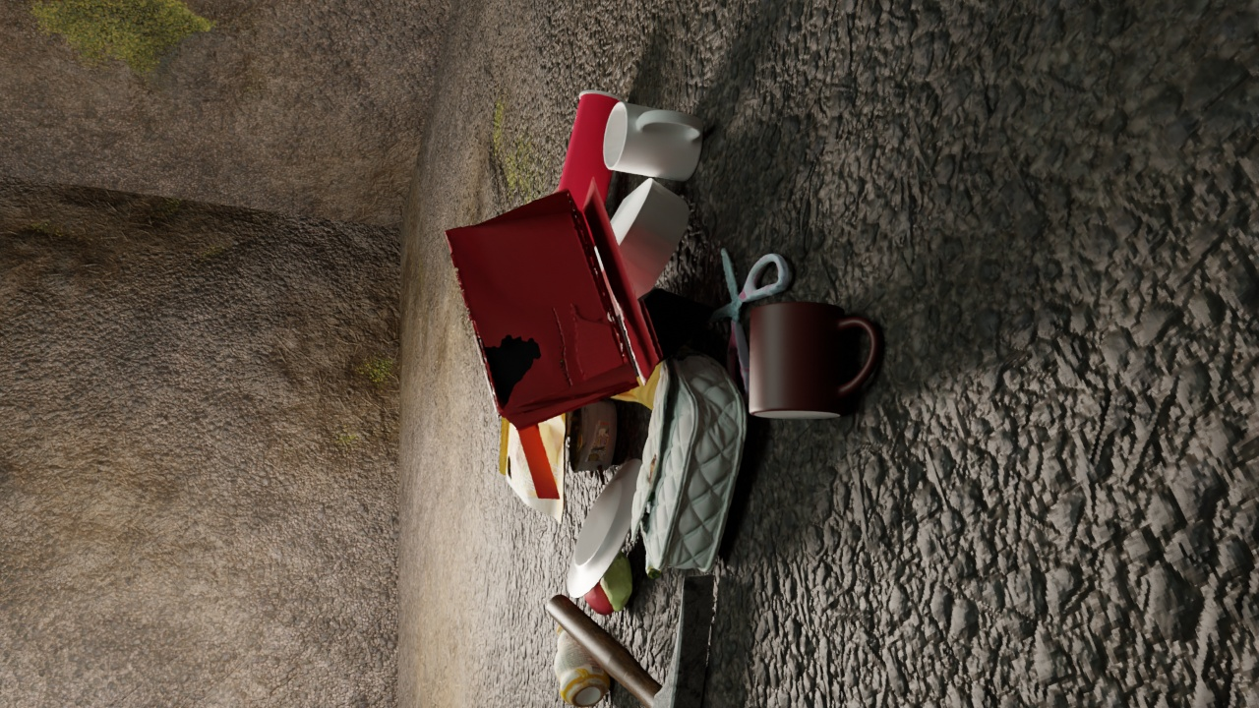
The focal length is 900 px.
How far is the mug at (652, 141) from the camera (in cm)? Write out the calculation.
Edges: (604, 133), (701, 150)
Actual span: about 10.9 cm
Span in the image = sqrt((701 - 604)^2 + (150 - 133)^2) = 98 px
Depth = focal length * actual span / span in the image = 900 * 10.9 / 98 = 100.1 cm
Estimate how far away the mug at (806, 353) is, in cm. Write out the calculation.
Edges: (748, 355), (881, 355)
Actual span: about 10.3 cm
Span in the image = 881 - 748 = 133 px
Depth = focal length * actual span / span in the image = 900 * 10.3 / 133 = 69.7 cm
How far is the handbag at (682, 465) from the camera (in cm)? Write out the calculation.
Edges: (705, 355), (657, 573)
Actual span: about 21.8 cm
Span in the image = sqrt((705 - 657)^2 + (573 - 355)^2) = 223 px
Depth = focal length * actual span / span in the image = 900 * 21.8 / 223 = 88.0 cm
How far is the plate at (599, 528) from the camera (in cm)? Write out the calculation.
Edges: (637, 459), (573, 597)
Actual span: about 18.2 cm
Span in the image = sqrt((637 - 573)^2 + (597 - 459)^2) = 152 px
Depth = focal length * actual span / span in the image = 900 * 18.2 / 152 = 107.8 cm
